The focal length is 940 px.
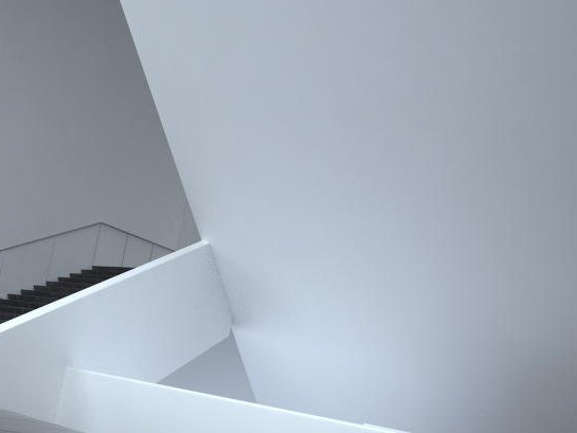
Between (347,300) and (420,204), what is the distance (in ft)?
10.6

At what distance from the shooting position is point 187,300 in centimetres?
1625

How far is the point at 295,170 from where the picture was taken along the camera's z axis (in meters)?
13.1

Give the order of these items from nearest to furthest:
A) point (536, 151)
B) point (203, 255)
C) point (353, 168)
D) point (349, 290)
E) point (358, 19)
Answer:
point (536, 151) < point (358, 19) < point (353, 168) < point (349, 290) < point (203, 255)

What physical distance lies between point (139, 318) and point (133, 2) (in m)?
4.83

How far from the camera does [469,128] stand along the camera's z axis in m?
10.0

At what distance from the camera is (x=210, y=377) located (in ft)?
77.6

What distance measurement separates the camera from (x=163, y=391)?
11.3m

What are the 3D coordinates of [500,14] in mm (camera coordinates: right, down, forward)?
(1886, -1810, 8783)

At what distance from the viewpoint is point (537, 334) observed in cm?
1132

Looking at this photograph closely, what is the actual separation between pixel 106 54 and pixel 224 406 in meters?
14.4

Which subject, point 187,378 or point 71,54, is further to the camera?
point 187,378

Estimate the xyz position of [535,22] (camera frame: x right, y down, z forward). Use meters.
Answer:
(2.14, -1.68, 8.56)

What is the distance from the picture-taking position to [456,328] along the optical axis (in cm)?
1254

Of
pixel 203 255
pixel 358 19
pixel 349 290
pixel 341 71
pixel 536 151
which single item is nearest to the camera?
pixel 536 151

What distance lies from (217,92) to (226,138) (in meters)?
0.87

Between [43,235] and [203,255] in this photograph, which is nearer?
[203,255]

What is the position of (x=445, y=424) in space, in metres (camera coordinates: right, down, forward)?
(2.37, 3.15, 14.42)

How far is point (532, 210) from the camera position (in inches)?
397

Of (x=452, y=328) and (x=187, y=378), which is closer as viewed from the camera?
(x=452, y=328)

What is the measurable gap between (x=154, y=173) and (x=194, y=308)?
29.5 feet

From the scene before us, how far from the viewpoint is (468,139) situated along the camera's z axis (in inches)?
398

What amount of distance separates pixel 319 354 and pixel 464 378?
11.9 feet
